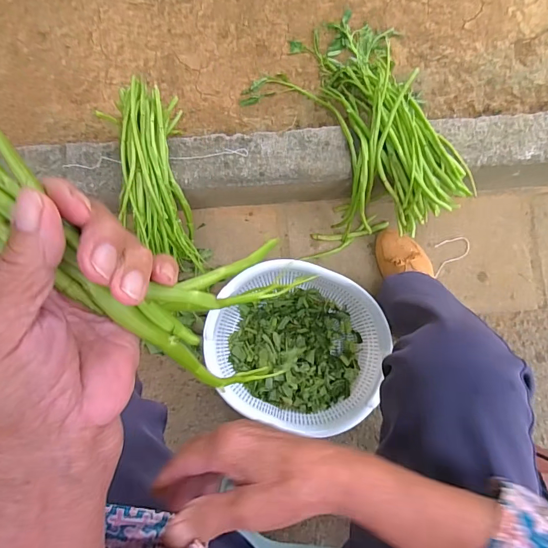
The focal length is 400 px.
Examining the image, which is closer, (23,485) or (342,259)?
(23,485)

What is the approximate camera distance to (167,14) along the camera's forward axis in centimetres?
82.9

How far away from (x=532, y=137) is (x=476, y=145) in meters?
0.098

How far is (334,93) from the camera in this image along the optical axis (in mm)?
751

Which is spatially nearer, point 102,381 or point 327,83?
point 102,381

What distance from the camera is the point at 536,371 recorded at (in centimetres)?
77.1

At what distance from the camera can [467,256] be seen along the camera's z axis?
81.3 centimetres

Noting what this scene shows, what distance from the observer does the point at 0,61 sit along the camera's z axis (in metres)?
0.826

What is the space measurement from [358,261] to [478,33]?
51.8cm

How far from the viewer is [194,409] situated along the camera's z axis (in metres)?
0.775

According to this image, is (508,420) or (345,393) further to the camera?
(345,393)

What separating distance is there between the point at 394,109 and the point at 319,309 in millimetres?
381

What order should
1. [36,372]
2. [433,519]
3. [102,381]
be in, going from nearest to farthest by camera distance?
[36,372] < [102,381] < [433,519]

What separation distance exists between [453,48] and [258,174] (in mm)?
488

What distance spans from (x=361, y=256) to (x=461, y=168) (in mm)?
242

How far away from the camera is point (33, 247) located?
156 millimetres

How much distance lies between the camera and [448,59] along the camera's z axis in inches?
31.21

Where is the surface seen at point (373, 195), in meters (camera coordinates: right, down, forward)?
(0.187, -0.147, 0.742)

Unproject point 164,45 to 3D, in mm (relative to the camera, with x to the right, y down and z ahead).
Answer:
(-227, -472, 818)

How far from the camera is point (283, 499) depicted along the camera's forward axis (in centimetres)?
24.5

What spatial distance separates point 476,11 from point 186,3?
0.597 meters

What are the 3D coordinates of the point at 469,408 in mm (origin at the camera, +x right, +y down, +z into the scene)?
(162, 112, 329)

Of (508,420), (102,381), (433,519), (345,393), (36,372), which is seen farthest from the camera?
(345,393)
